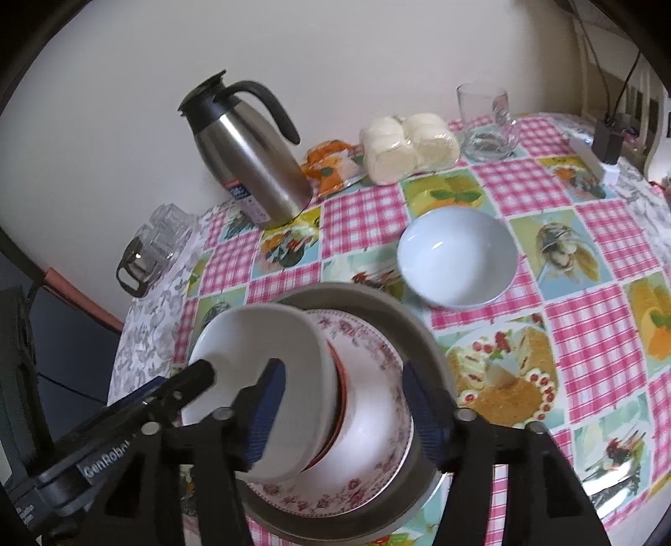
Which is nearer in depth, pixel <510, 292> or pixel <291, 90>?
Pixel <510, 292>
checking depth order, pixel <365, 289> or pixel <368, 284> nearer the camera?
Pixel <365, 289>
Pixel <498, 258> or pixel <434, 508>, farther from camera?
Pixel <498, 258>
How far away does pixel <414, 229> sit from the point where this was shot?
0.246 metres
